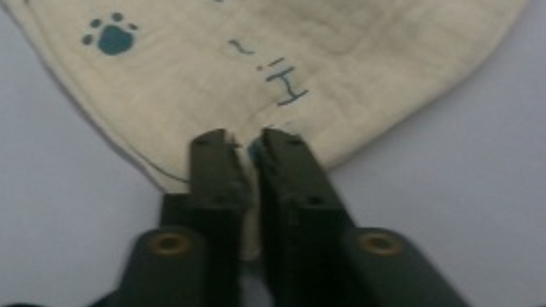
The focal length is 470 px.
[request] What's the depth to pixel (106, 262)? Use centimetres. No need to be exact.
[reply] Roughly 12 cm.
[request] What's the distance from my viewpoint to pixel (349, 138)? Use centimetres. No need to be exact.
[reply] 11 cm from the camera.
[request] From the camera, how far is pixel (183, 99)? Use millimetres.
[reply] It's 120 mm away.
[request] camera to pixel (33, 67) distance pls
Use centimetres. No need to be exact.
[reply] It's 13 cm away.
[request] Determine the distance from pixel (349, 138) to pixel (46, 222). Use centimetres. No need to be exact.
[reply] Best guess: 8 cm.
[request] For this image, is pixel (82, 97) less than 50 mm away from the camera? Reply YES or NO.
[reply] NO.
